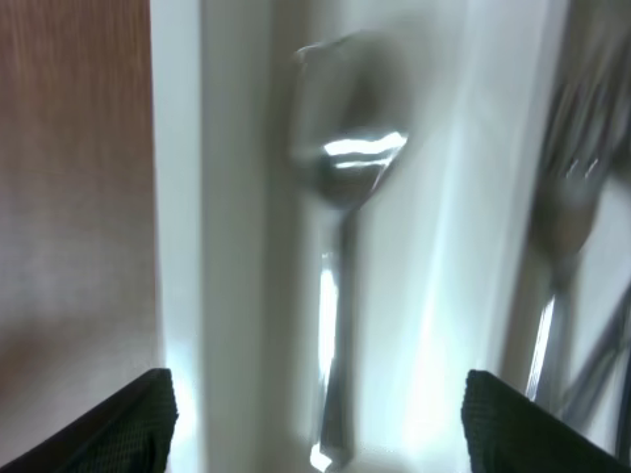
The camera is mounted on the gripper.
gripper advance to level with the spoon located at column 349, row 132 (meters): 0.104
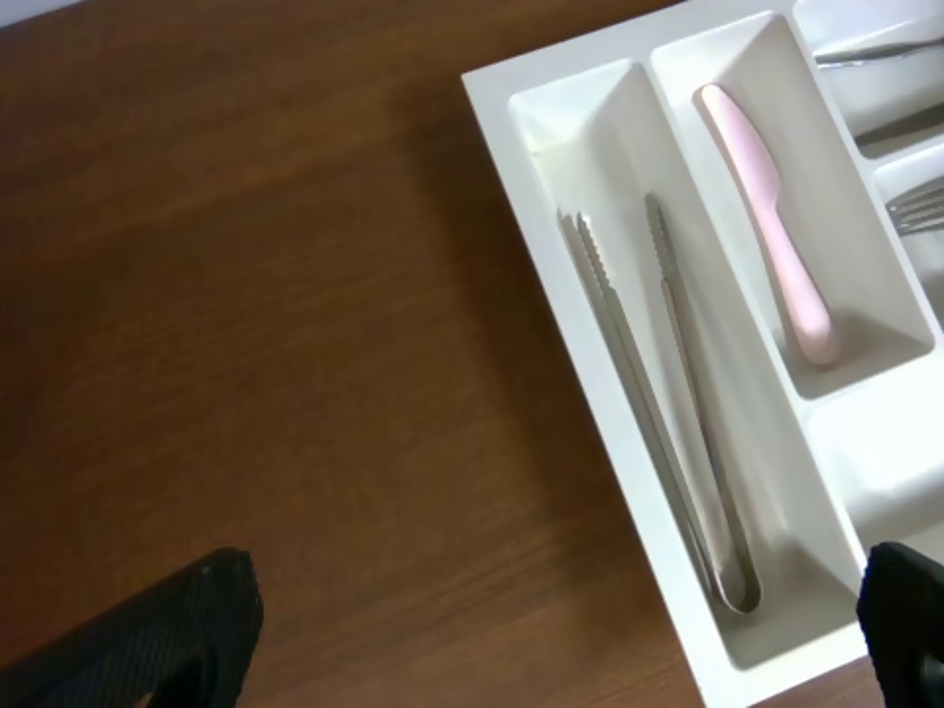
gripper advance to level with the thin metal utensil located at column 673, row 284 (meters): 0.269
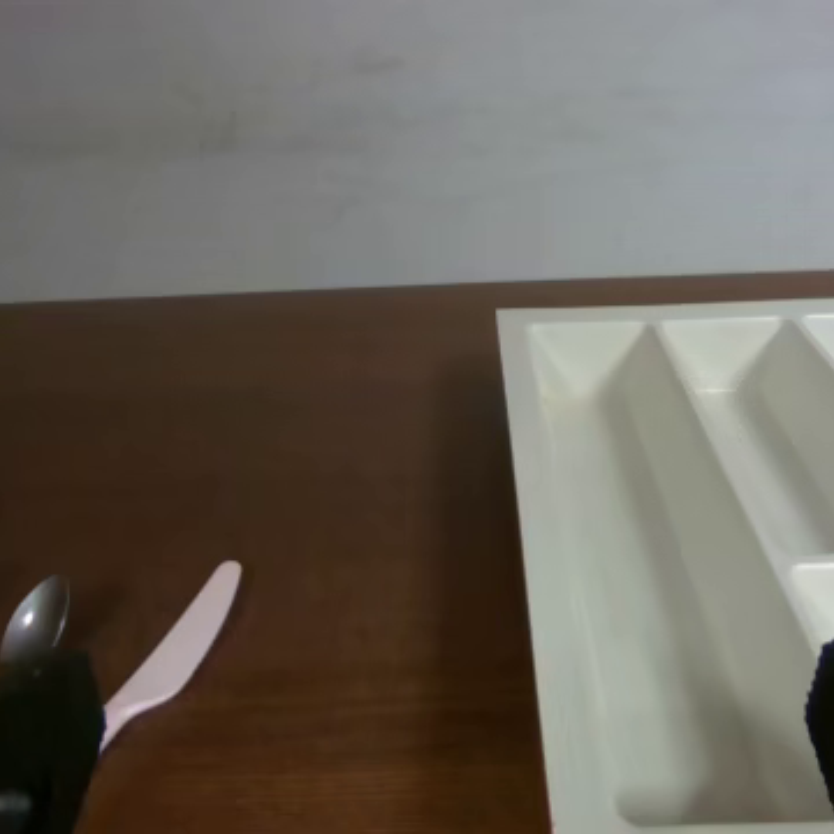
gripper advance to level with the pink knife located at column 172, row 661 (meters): 0.160
